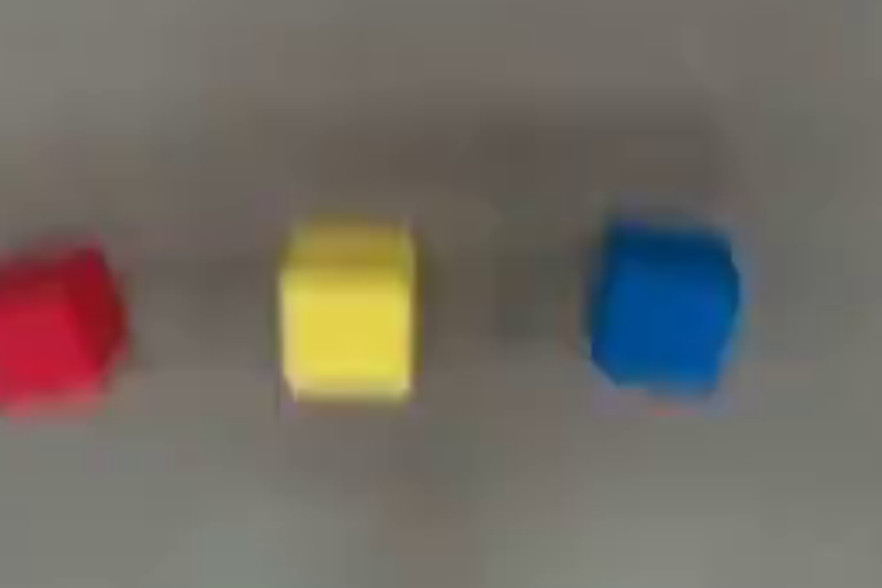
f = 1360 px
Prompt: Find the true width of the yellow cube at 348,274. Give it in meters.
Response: About 0.052 m.

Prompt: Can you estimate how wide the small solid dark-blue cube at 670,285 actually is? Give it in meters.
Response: About 0.056 m.

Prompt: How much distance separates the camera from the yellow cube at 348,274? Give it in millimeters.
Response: About 543 mm.

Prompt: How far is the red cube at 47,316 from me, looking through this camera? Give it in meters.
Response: About 0.533 m.

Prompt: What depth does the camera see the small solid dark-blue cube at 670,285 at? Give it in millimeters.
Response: About 522 mm.

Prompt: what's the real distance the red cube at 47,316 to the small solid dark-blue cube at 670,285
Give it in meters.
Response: About 0.244 m.

